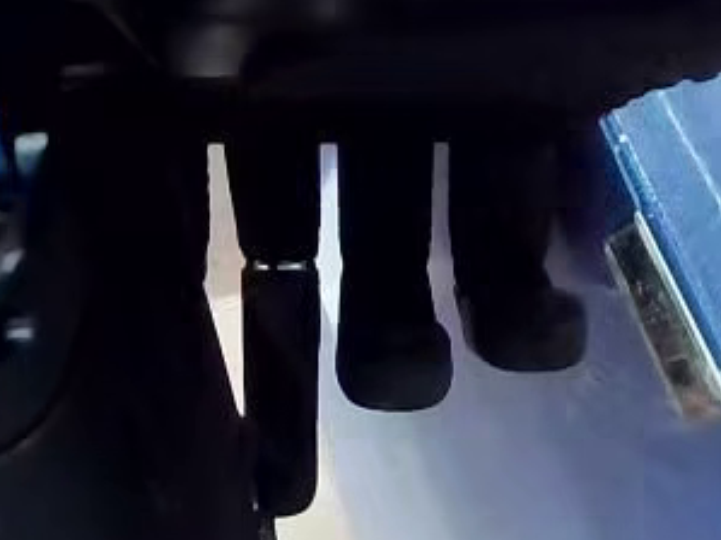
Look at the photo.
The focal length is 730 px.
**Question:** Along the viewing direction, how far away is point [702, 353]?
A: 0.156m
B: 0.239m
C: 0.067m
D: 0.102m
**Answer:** D

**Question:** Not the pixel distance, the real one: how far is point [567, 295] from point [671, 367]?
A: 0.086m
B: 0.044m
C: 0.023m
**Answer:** C

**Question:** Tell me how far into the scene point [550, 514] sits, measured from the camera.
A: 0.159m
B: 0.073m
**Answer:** A

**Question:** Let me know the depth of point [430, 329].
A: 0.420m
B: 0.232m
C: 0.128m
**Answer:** C

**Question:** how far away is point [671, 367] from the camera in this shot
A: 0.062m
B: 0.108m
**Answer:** B

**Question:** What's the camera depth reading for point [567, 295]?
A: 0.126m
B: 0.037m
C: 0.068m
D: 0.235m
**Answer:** A

